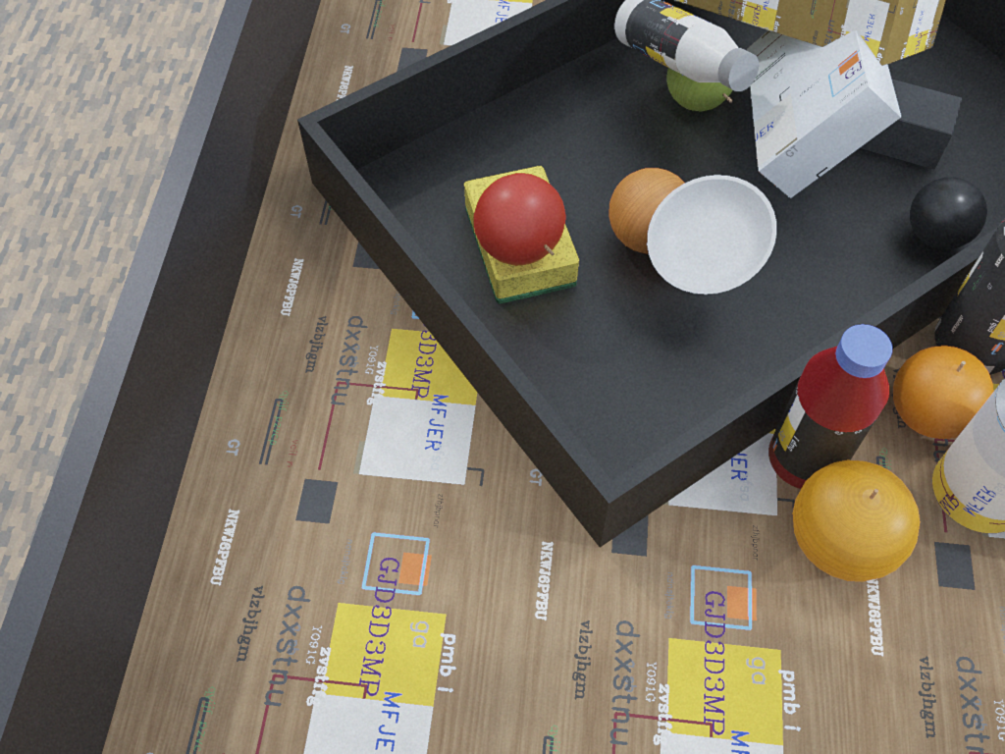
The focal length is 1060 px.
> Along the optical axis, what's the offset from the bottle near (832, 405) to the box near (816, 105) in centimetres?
14.1 centimeters.
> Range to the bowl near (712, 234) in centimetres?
79.4 centimeters.
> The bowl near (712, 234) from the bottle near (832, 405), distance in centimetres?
18.9 centimeters.
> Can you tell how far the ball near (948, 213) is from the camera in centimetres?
81.5 centimeters.
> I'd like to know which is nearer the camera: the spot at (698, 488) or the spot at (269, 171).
The spot at (698, 488).
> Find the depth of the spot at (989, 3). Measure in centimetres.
94.9 centimeters.
